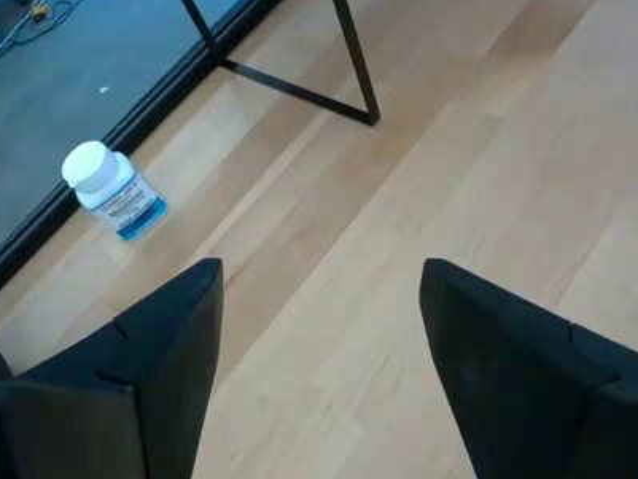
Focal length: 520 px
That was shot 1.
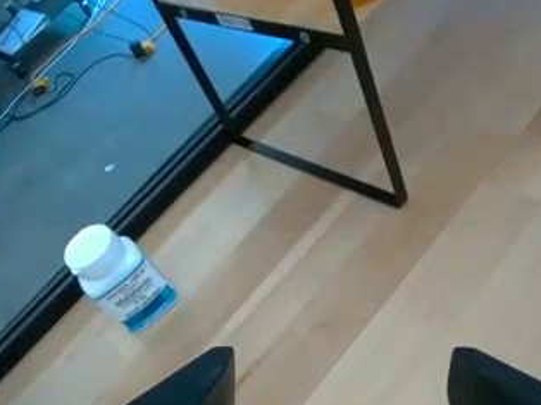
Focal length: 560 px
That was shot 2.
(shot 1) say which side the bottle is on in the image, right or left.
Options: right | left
left
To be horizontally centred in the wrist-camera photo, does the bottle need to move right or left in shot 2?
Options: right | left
right
